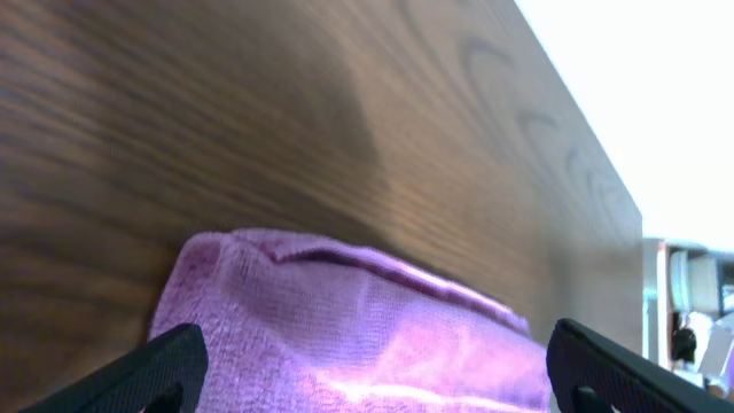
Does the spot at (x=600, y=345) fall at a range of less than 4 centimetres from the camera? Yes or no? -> No.
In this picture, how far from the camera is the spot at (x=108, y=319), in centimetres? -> 10.8 centimetres.
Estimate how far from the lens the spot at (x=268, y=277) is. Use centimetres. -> I'd say 13.4 centimetres.
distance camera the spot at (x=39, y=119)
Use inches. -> Depth: 3.8 inches.
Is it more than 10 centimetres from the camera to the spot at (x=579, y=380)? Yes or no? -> No.
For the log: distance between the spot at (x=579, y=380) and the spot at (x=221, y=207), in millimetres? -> Around 118 millimetres.
